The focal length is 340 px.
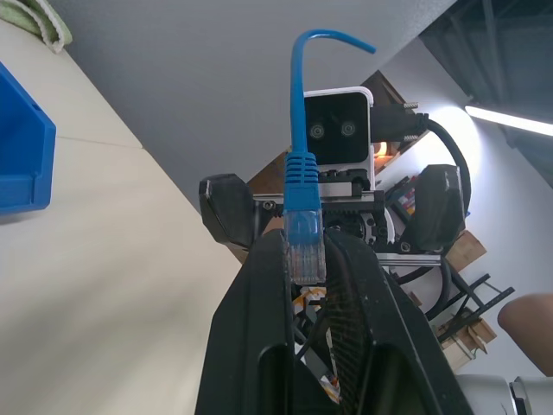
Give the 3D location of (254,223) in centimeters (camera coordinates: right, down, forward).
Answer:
(-1.3, 0.8, 19.5)

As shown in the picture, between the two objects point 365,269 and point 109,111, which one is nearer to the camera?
point 365,269

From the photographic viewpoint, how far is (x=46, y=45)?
618mm

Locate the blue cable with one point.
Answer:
(303, 207)

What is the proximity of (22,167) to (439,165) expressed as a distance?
0.308 metres

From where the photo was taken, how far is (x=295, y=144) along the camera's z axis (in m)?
0.117

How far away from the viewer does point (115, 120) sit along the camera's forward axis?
2.082 feet

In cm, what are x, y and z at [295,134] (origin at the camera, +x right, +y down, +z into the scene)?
(0.6, -2.6, 11.8)

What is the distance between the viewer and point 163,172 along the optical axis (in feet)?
2.125

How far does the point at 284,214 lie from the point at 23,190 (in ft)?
0.865

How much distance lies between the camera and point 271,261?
7.9 cm

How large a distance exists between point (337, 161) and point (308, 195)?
9.9 centimetres

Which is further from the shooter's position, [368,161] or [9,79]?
[9,79]

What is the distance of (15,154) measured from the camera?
10.84 inches

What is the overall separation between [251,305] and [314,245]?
1.32 inches

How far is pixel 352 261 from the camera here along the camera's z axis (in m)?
0.076

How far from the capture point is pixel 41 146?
271mm

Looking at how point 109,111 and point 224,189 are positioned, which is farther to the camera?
point 109,111
